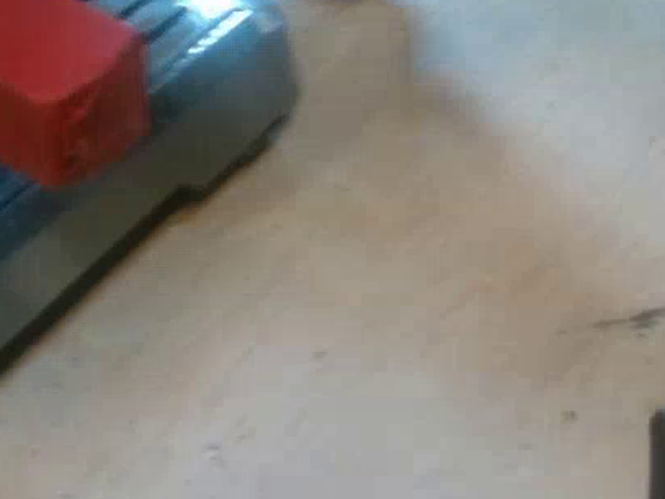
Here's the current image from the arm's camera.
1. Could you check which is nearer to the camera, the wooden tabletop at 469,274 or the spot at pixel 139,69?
spot at pixel 139,69
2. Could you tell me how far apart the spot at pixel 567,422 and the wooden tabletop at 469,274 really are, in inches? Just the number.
2.7
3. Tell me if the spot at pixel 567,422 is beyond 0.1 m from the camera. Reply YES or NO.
YES.
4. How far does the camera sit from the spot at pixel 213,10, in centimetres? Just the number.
37.4
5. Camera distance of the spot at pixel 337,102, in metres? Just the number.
0.436
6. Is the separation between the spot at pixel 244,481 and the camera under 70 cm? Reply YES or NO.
YES.
